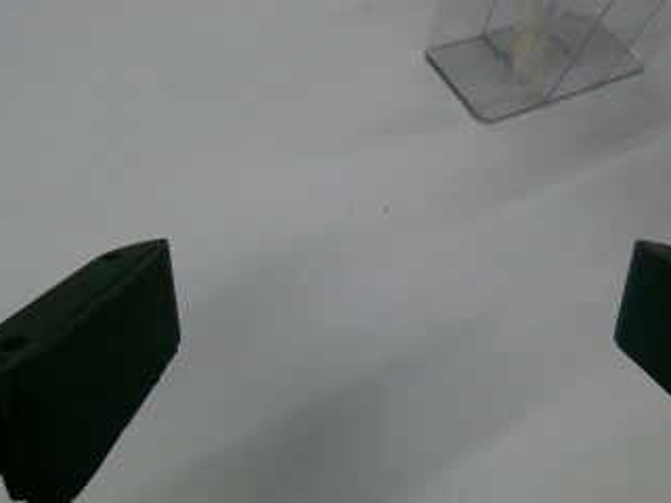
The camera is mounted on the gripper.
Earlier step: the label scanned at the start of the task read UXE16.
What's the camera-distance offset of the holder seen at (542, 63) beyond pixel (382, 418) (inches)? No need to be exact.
The depth gap between pixel (382, 418) and the farther holder seen at (542, 63) is 2in.

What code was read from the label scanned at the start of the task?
UXE16

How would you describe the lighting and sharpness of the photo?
The lighting is dim and greyish with soft shadows, and the image is slightly soft and grainy.

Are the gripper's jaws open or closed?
Open

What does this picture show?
Two dark gripper fingers are spread over a mostly bare white surface, with a clear plastic container partly in view at the top right.

